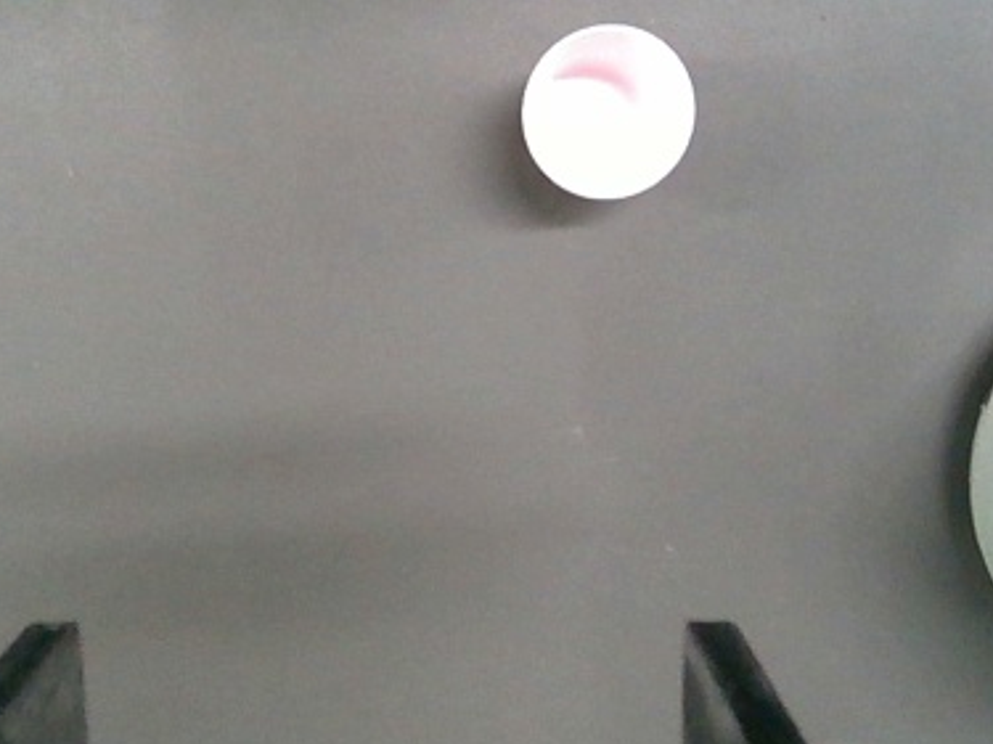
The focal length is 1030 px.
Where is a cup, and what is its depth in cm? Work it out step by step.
Position in the image: (610, 115)
Opposite edges: (520, 112), (695, 112)
Apparent span = 695 − 520 = 175 px
Actual span ≈ 8.2 cm
Depth = focal length × actual span / apparent span = 1030 × 8.2 / 175 = 48.3 cm
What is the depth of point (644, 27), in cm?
52.4
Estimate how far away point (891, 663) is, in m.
0.571
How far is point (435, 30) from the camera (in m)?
0.526
